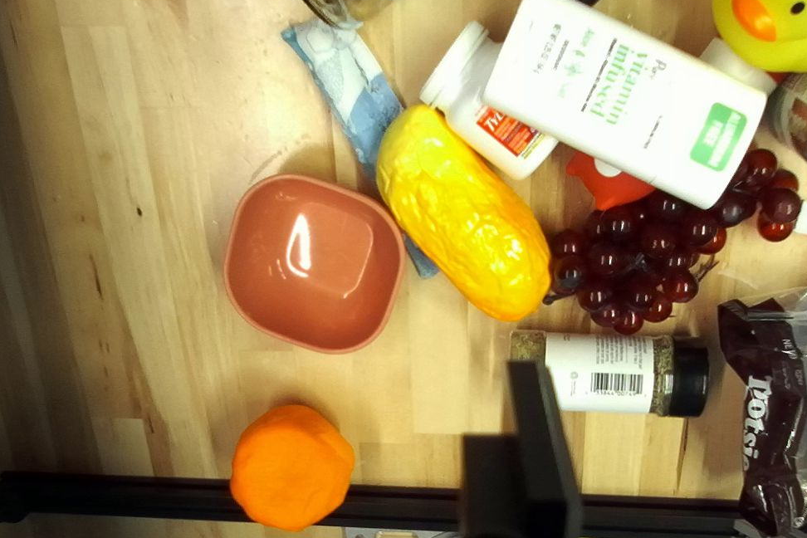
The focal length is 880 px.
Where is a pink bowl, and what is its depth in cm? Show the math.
Location: (313, 269)
Edges: (229, 238), (397, 289)
Size in the image = √((397 - 229)² + (289 - 238)²) = 176 px
Physical size ≈ 9.5 cm
Distance from the camera = focal length · physical size / size in the image = 880 · 9.5 / 176 = 47.5 cm
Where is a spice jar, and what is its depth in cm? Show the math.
Location: (612, 372)
Edges: (607, 411), (610, 336)
Size in the image = √((610 - 607)² + (411 - 336)²) = 75 px
Physical size ≈ 4.1 cm
Distance from the camera = focal length · physical size / size in the image = 880 · 4.1 / 75 = 48.1 cm
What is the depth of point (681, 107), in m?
0.382
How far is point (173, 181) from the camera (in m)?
0.494
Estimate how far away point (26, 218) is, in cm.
51.5
